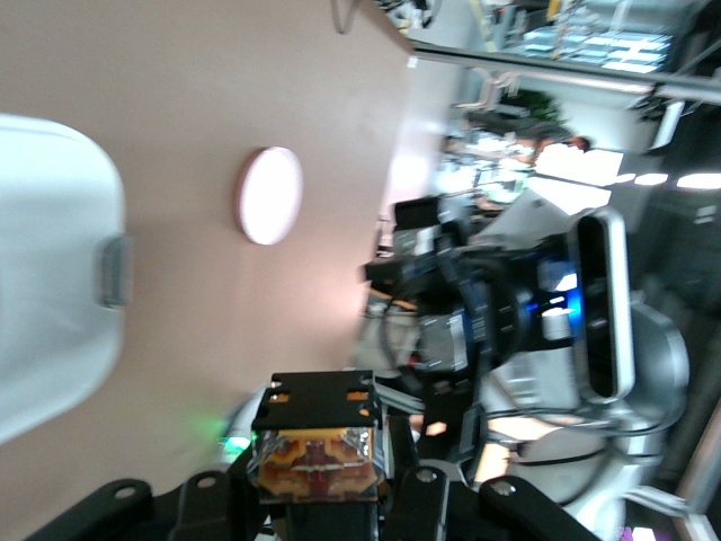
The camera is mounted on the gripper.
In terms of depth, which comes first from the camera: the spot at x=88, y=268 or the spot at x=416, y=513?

The spot at x=416, y=513

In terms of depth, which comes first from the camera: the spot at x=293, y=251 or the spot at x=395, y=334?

The spot at x=395, y=334

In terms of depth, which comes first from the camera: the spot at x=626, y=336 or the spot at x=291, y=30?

The spot at x=626, y=336

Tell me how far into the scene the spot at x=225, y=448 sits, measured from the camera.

955 millimetres

